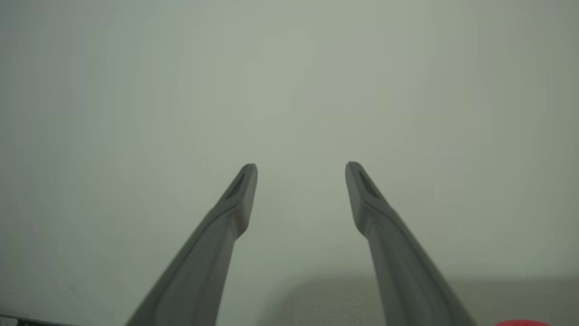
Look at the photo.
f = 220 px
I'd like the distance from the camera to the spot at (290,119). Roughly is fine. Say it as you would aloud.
thirty-nine centimetres
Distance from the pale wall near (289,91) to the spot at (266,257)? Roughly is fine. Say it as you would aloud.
thirty-five centimetres
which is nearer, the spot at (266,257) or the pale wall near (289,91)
the pale wall near (289,91)
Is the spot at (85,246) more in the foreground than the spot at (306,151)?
no
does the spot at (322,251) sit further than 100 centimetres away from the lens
no
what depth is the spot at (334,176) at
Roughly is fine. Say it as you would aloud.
forty-three centimetres
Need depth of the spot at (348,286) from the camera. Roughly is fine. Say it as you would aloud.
forty-one centimetres
